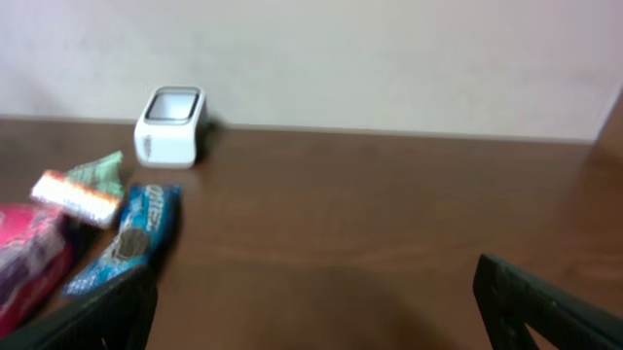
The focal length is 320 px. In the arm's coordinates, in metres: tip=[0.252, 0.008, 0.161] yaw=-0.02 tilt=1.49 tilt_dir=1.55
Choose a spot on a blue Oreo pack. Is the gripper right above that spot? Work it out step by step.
Blue Oreo pack: pixel (148, 217)
Spot straight below the gripper: below the picture
Gap right in the picture ≈ -0.155 m
Gap up in the picture ≈ 0.182 m
Picture right, in the arm's axes = (cos(yaw), sin(yaw)) = (cos(-0.02), sin(-0.02)) = (1.000, -0.020)
Picture up, in the arm's axes = (-sin(yaw), cos(yaw)) = (0.020, 1.000)
Move = gap right × picture right + gap up × picture up = -0.155 × (1.000, -0.020) + 0.182 × (0.020, 1.000) = (-0.151, 0.185) m
New position = tip + move = (0.252, 0.008) + (-0.151, 0.185) = (0.101, 0.193) m
Distance to move = √((-0.151)² + 0.185²) = 0.239 m
Lined up (within 0.02 m)? 0.239 ≥ 0.02, so no
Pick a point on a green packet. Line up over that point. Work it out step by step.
Green packet: pixel (95, 174)
Spot straight below the gripper: below the picture
Gap right in the picture ≈ -0.260 m
Gap up in the picture ≈ 0.269 m
Picture right, in the arm's axes = (cos(yaw), sin(yaw)) = (cos(-0.02), sin(-0.02)) = (1.000, -0.020)
Picture up, in the arm's axes = (-sin(yaw), cos(yaw)) = (0.020, 1.000)
Move = gap right × picture right + gap up × picture up = -0.260 × (1.000, -0.020) + 0.269 × (0.020, 1.000) = (-0.255, 0.274) m
New position = tip + move = (0.252, 0.008) + (-0.255, 0.274) = (-0.003, 0.282) m
Distance to move = √((-0.255)² + 0.274²) = 0.374 m
Lined up before the move (within 0.02 m)? 0.374 ≥ 0.02, so no
